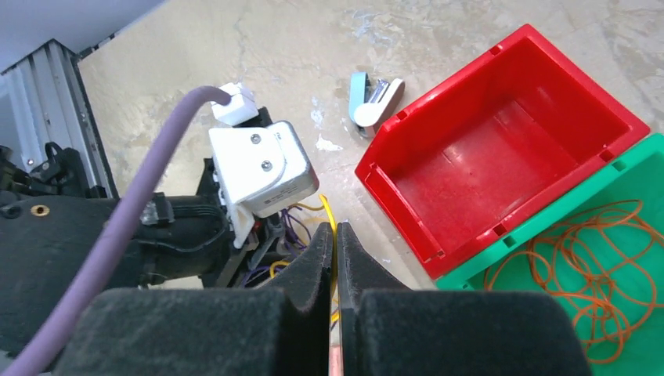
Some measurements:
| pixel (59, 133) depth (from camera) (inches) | 18.0 |
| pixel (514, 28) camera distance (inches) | 13.8 |
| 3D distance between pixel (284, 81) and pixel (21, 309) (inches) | 13.2 |
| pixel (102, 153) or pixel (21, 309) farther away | pixel (102, 153) |
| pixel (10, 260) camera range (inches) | 4.5 |
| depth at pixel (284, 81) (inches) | 15.7 |
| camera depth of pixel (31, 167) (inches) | 17.7 |
